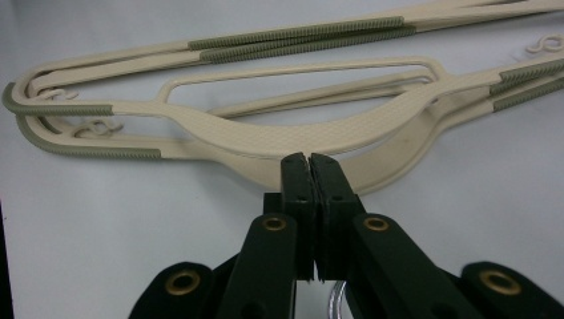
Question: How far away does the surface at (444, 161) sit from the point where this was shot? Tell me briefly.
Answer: 0.163 m from the camera.

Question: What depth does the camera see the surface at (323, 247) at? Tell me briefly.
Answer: Maybe 0.076 m.

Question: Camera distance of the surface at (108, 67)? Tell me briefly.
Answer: It's about 0.219 m away.

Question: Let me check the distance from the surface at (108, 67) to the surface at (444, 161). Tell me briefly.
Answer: 0.242 m or so.

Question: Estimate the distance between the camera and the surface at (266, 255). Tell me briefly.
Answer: Roughly 0.059 m from the viewpoint.

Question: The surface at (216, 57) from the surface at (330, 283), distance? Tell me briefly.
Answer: Roughly 0.167 m in a straight line.

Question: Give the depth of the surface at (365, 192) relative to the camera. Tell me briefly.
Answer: The camera is 0.157 m from the surface at (365, 192).

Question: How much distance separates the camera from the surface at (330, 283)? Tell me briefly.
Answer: Maybe 0.140 m.

